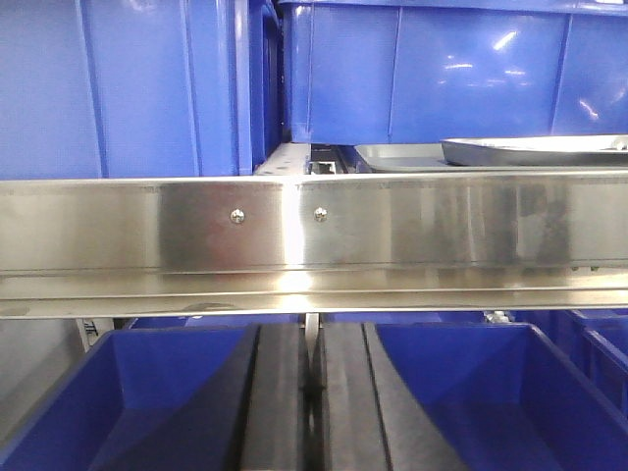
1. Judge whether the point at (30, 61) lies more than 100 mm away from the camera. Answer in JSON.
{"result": true}
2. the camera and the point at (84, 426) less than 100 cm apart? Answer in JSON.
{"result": true}
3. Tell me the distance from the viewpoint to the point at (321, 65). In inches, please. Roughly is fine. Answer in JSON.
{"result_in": 22}
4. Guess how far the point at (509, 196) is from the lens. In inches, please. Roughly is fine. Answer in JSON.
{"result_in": 13}
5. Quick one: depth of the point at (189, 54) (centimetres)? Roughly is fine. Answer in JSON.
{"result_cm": 33}
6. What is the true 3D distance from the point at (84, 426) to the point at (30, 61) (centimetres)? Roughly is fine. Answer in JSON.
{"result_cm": 61}
